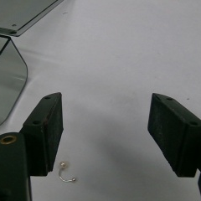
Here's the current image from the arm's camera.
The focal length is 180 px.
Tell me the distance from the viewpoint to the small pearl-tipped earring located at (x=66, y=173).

roughly 129 millimetres

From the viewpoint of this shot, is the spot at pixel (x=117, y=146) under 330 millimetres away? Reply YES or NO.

YES

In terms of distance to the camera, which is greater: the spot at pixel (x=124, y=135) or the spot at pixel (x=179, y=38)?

the spot at pixel (x=179, y=38)

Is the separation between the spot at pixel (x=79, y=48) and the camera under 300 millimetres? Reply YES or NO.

YES

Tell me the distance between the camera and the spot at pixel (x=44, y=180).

roughly 127 millimetres

